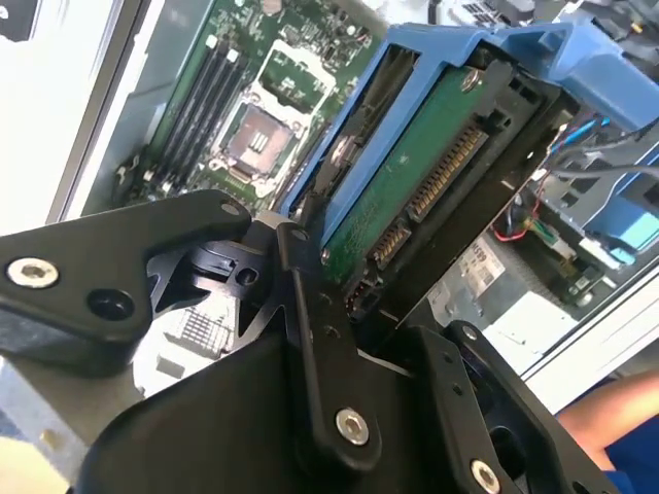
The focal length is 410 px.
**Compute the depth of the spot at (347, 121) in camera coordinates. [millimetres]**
169

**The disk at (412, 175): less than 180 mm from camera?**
yes

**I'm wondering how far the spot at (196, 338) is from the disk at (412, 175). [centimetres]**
50.5

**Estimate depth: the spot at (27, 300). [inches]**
2.4

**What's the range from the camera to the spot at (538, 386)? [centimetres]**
38.3

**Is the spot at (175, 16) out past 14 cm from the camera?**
yes

